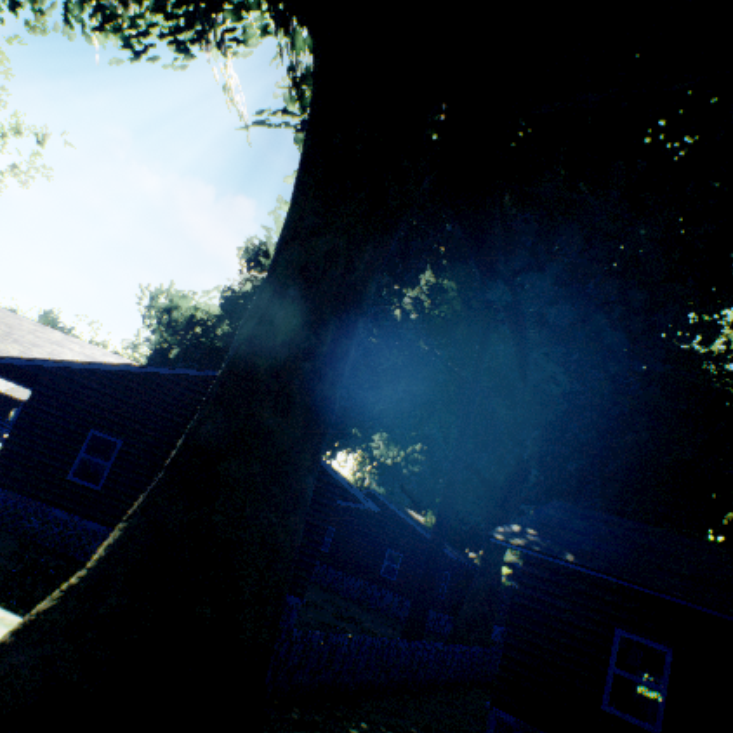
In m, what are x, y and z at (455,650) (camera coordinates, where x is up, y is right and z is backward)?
(-9.70, 2.97, -19.93)

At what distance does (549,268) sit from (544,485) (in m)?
14.8

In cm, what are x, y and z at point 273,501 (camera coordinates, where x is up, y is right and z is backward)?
(-201, -142, -833)

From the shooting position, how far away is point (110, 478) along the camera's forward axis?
16440 mm

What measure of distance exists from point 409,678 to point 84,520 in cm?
1054

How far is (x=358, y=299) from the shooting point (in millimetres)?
9887

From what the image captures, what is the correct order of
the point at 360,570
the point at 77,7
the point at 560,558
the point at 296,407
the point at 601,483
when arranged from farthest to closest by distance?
the point at 360,570 > the point at 601,483 > the point at 77,7 > the point at 560,558 > the point at 296,407

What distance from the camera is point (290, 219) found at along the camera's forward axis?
1006 cm

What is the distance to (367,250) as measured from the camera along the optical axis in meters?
10.1

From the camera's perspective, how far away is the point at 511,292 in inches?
695

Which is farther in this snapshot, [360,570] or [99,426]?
[360,570]

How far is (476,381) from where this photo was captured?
66.5ft

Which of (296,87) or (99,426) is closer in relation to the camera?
(99,426)

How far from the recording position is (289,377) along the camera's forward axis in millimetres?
8748

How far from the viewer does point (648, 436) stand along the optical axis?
21934 millimetres

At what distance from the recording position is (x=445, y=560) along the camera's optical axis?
116ft

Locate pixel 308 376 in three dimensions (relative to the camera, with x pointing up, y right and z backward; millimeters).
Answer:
(-143, -958, -8886)

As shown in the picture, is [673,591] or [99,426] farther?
[99,426]

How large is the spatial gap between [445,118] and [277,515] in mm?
11712

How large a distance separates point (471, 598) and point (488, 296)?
19295mm

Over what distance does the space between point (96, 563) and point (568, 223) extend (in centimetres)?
1455

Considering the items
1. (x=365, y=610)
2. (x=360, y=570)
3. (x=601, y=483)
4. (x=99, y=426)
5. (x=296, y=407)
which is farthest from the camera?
(x=360, y=570)

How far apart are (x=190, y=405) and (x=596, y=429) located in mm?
17105
